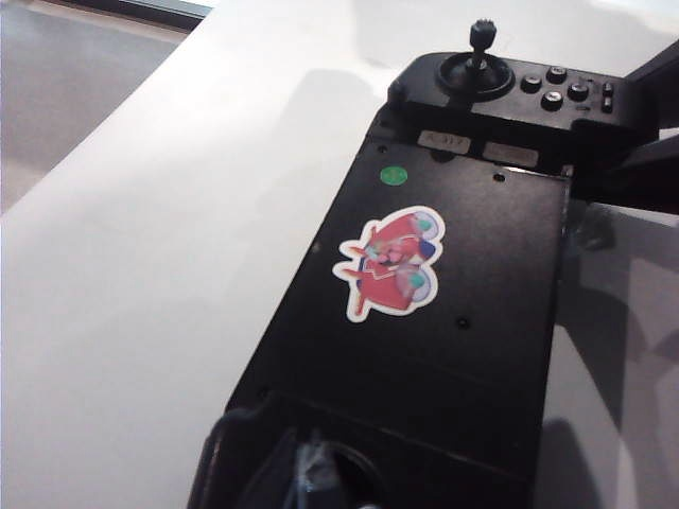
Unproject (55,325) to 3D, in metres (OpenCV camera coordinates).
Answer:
(-0.102, 0.024, 0.168)

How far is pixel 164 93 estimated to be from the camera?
252 mm

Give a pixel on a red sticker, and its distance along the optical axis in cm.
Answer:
(390, 260), 15.8 cm

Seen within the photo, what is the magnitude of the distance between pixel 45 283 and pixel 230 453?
115 mm

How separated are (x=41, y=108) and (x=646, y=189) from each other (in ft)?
4.944

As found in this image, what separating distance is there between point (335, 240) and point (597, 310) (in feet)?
0.358

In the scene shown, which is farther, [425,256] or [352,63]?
[352,63]

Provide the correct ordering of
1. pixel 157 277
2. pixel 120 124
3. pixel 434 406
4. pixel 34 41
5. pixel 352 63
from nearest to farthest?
1. pixel 434 406
2. pixel 157 277
3. pixel 120 124
4. pixel 352 63
5. pixel 34 41

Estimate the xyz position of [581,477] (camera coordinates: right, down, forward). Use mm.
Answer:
(73, 69, 151)

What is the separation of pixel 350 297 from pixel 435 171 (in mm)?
66

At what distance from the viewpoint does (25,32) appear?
152.2cm

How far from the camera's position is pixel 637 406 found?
0.546 ft

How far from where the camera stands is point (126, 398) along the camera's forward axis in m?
0.155

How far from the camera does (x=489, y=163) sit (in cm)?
18.5

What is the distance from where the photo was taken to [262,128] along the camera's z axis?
9.47 inches

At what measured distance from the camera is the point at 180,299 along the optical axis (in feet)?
0.584

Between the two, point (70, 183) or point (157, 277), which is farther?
point (70, 183)

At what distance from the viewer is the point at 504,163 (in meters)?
0.185
